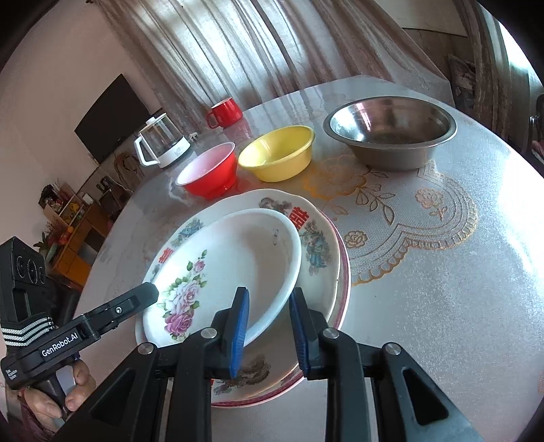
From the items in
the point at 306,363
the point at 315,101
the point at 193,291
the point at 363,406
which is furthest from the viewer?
the point at 315,101

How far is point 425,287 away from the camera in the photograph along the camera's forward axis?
12.1cm

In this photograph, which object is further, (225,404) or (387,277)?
(387,277)

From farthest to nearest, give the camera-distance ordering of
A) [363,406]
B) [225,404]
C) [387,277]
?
[387,277] > [225,404] > [363,406]

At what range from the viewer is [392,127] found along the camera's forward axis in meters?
0.238

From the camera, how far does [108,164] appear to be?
1.858 metres

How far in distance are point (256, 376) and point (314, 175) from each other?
234 millimetres

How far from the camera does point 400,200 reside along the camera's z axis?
18.4 cm

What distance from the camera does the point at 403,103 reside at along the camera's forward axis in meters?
0.216

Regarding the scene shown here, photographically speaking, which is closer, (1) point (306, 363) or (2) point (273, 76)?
(1) point (306, 363)

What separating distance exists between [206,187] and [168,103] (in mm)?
1782

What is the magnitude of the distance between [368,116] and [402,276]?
0.737 ft

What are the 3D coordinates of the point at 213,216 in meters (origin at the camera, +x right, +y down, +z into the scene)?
(-0.065, -0.006, 0.226)

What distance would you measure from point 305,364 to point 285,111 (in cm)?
57.7

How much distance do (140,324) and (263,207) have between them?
0.540 feet

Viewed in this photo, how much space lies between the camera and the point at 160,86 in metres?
1.376

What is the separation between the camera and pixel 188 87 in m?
1.440

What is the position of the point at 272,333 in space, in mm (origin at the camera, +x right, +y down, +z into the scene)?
(0, 69, 116)

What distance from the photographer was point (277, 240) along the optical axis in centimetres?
16.7

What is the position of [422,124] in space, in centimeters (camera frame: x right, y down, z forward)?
(19.8, -13.2, 20.2)

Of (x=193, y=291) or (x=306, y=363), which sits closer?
(x=306, y=363)

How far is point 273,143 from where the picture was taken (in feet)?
1.060

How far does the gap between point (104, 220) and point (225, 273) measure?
10.100ft
